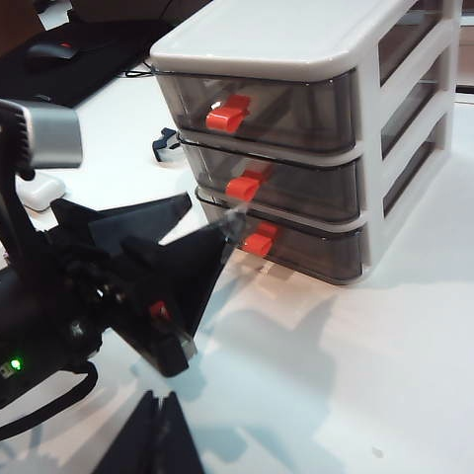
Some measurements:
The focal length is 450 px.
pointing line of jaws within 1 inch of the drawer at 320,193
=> No.
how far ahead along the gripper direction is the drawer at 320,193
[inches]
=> Around 6.9 inches.
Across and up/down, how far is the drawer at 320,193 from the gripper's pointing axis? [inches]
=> 2.9 inches right and 1.4 inches down.
